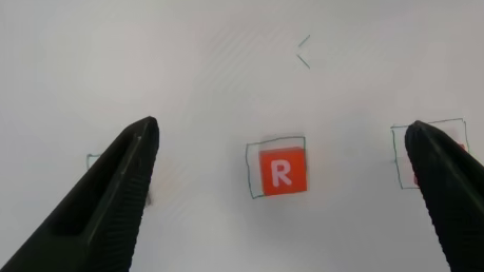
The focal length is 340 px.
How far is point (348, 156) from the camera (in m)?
0.25
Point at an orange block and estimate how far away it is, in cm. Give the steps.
Pixel: (284, 160)
Opposite edges: (281, 148), (286, 193)
Size in the image = √((286 - 281)² + (193 - 148)²) = 45 px
Actual size ≈ 3.1 cm
Distance = focal length × actual size / size in the image = 340 × 3.1 / 45 = 23.4 cm
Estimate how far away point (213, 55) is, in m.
0.23
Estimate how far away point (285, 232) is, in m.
0.25
